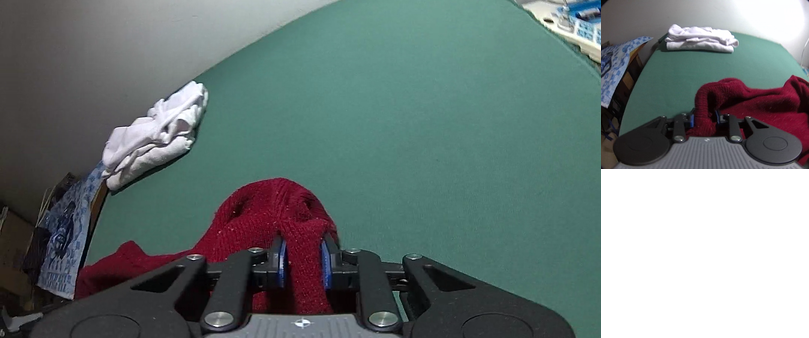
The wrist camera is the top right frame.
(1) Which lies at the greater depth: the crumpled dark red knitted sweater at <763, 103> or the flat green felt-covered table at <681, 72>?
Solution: flat green felt-covered table
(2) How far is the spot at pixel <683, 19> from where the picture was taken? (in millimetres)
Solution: 450
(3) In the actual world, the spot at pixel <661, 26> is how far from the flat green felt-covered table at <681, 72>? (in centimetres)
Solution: 45.2
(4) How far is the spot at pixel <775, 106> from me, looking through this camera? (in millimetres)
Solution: 147
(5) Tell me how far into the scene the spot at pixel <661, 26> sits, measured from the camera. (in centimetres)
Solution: 45.9
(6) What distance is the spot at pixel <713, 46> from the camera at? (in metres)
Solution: 0.307
